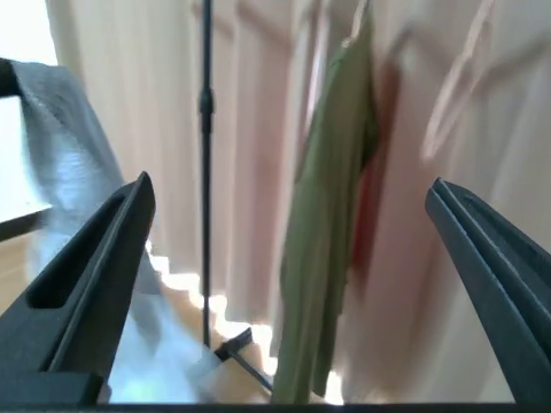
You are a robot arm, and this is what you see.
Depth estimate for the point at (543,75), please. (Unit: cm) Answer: 52 cm
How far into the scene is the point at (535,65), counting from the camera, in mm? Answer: 519 mm
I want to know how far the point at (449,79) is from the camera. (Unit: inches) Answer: 23 in
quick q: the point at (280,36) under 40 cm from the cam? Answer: No
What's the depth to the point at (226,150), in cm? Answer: 94 cm
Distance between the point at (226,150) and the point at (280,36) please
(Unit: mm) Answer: 331 mm
